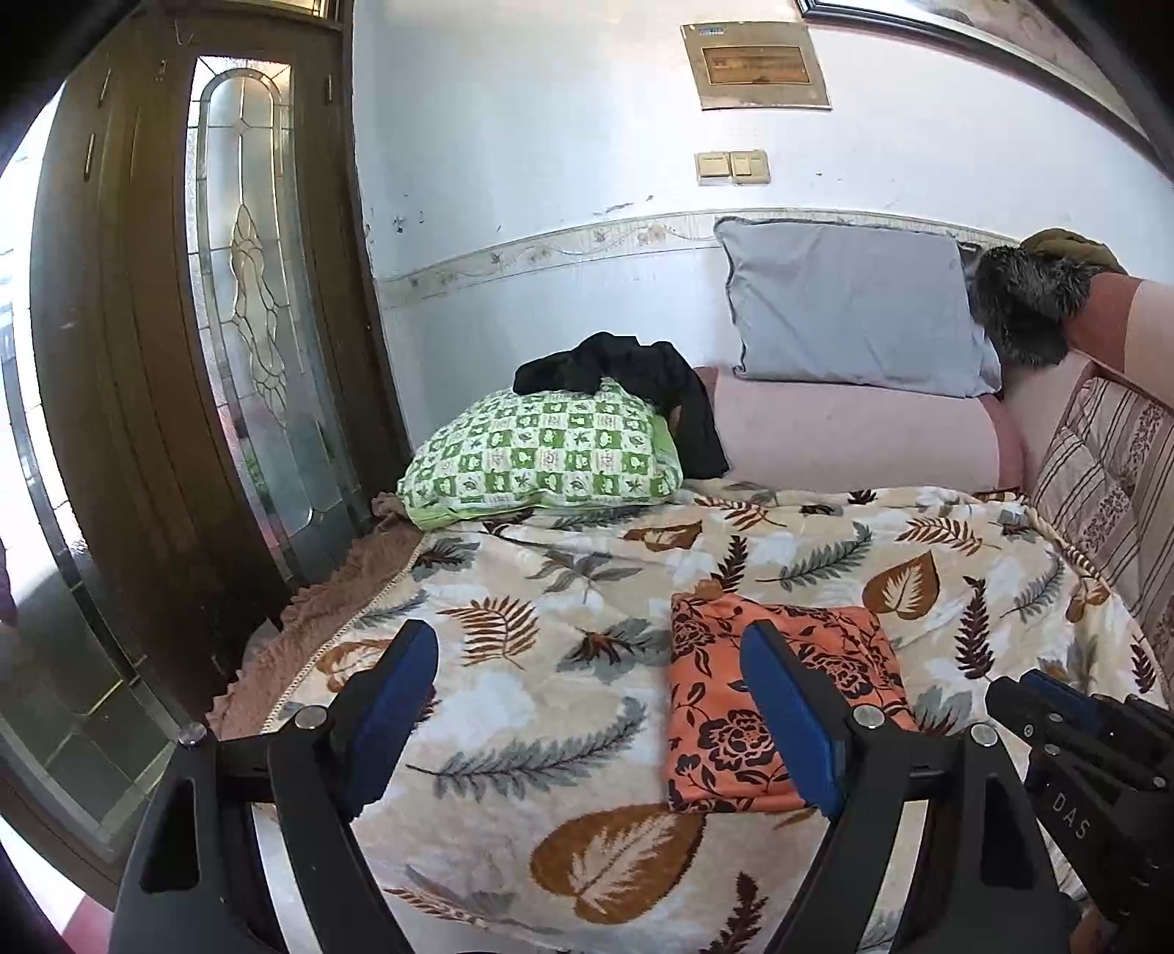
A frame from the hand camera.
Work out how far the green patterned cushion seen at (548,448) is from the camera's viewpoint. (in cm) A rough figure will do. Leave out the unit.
77

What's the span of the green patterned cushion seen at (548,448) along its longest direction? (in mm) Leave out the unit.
512

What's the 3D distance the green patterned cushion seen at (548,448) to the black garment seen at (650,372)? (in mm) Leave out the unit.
270

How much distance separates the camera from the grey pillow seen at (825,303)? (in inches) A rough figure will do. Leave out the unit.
31

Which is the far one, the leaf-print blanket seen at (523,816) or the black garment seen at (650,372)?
black garment

